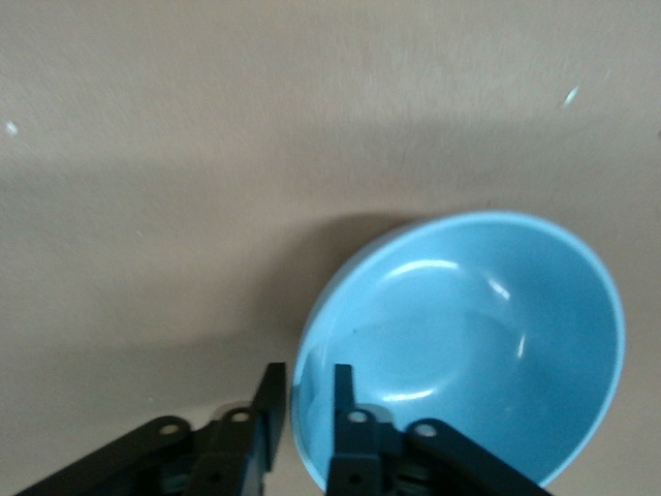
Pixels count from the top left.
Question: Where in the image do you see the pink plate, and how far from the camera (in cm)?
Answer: I can't answer that: there isn't a pink plate in the photo.

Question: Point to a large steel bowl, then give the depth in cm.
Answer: I don't see any large steel bowl in this image.

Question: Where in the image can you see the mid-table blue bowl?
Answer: x=465, y=336

